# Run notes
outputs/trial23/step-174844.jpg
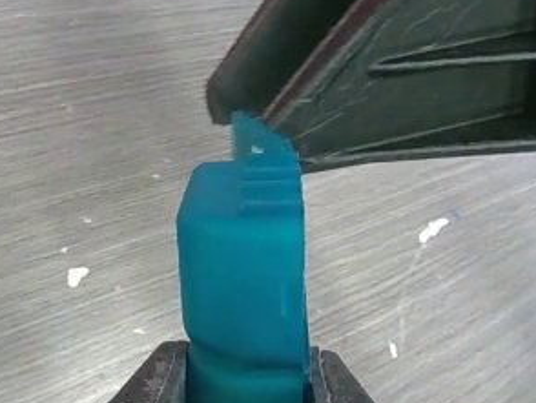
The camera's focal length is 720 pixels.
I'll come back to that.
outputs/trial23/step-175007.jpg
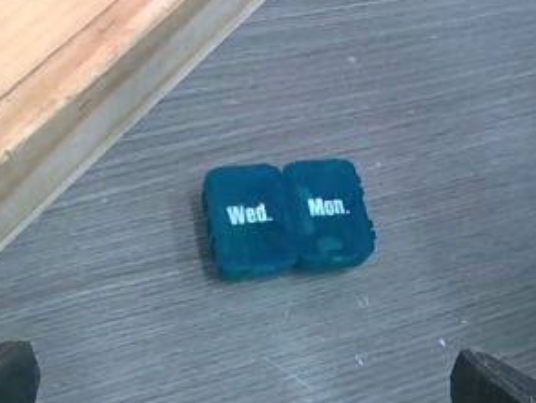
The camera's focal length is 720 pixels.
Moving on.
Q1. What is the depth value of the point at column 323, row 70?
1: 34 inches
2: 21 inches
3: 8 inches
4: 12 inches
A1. 4

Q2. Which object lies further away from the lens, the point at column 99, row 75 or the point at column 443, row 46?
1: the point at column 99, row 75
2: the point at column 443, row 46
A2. 2

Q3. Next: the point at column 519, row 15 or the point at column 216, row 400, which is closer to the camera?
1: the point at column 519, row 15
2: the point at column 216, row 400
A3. 2

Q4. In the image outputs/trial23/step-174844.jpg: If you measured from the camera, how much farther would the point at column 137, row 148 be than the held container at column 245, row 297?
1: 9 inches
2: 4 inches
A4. 1

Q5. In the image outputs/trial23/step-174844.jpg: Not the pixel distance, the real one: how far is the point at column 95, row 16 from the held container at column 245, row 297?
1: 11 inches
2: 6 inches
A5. 1

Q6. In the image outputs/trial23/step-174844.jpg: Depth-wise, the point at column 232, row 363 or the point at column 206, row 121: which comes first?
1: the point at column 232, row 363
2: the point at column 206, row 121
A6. 1

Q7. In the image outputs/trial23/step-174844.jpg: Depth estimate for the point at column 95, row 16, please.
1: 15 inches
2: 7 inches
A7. 1

